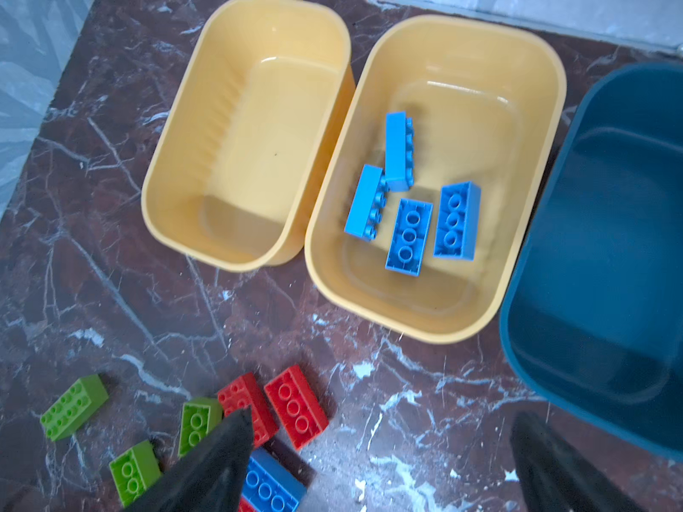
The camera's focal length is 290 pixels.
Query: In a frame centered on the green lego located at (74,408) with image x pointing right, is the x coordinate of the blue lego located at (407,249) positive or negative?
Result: positive
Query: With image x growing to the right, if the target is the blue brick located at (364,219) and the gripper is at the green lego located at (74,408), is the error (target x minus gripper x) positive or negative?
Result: positive
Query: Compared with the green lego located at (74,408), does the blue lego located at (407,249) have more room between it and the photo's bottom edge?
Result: yes
